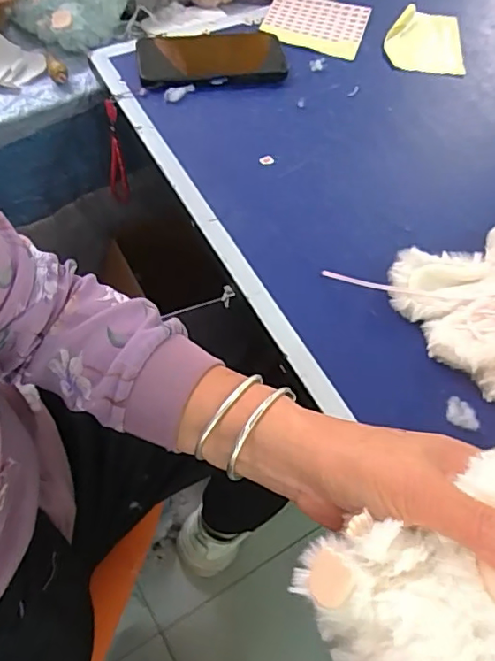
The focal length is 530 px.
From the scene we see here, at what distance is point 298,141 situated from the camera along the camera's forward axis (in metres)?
0.553

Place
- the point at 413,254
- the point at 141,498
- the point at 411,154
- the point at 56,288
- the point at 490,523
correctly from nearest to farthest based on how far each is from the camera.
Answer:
the point at 490,523, the point at 56,288, the point at 413,254, the point at 141,498, the point at 411,154

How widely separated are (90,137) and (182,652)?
73.4cm

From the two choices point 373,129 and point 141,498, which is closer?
point 141,498

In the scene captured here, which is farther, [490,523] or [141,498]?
[141,498]

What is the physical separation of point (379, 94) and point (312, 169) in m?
0.150

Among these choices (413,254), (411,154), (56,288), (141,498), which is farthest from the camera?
(411,154)

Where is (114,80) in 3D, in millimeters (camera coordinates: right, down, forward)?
(-147, -273, 566)

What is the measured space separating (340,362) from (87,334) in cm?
20.6

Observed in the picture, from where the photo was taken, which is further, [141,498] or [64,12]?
[64,12]

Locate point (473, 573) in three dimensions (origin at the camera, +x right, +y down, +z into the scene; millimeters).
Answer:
(103, 112, 259)

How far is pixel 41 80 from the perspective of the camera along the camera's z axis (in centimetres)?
58.9

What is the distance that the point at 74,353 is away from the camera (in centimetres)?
35.1

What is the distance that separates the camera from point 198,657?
2.547 ft

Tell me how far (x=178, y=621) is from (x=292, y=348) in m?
0.576

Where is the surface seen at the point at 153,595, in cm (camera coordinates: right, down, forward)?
(-14.7, 40.3, 80.1)

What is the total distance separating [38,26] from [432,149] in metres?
0.477

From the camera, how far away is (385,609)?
0.849ft

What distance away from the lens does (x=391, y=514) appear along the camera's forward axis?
0.267m

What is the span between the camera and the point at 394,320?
45.1cm

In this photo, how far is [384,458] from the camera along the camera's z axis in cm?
27.4

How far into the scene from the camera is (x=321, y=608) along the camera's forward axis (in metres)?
0.261

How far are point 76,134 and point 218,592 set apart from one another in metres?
0.691
